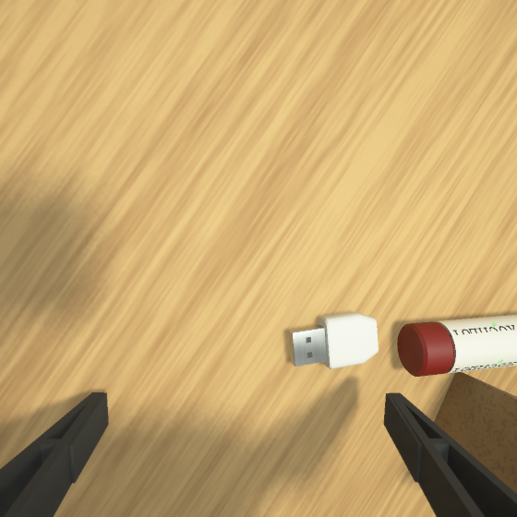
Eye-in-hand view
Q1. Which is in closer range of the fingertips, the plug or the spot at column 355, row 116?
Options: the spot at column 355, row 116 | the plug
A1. the plug

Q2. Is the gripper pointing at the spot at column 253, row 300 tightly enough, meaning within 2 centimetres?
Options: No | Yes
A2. No

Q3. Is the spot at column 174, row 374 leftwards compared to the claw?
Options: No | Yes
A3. Yes

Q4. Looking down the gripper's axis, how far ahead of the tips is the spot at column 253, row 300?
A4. 1.7 centimetres

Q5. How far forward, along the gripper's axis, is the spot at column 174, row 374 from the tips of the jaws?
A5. 0.9 centimetres

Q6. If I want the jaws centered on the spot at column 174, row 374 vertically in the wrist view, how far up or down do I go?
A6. 0.8 centimetres up

